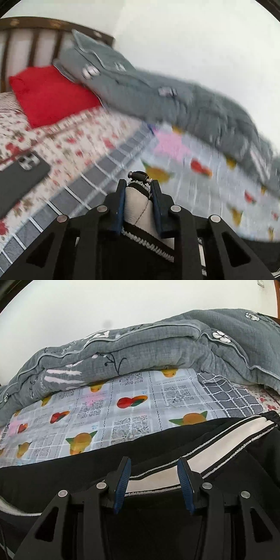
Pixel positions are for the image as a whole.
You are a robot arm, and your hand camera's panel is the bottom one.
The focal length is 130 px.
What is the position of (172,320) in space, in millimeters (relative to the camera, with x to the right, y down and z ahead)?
(133, -464, 476)

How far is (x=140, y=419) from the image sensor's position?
28.9 centimetres

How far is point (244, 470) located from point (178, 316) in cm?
64.7

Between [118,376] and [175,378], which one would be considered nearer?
[175,378]

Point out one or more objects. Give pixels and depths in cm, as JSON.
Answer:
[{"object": "fruit-print bed sheet", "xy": [130, 409], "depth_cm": 32.5}]

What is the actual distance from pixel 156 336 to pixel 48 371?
1.322 feet

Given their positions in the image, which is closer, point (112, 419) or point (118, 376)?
point (112, 419)

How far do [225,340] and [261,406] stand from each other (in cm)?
25.3

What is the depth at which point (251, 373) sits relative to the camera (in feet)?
0.959

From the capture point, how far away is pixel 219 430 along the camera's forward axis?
173mm

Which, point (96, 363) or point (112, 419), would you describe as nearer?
point (112, 419)

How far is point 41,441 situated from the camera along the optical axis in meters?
0.300

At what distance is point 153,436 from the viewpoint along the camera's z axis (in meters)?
0.210

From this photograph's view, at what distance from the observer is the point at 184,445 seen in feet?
0.593

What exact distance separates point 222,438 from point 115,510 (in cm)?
15.8

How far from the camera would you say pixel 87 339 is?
17.22 inches

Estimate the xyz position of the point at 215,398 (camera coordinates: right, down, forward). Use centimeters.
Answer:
(19.1, -5.9, 29.7)

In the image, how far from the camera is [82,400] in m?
0.401
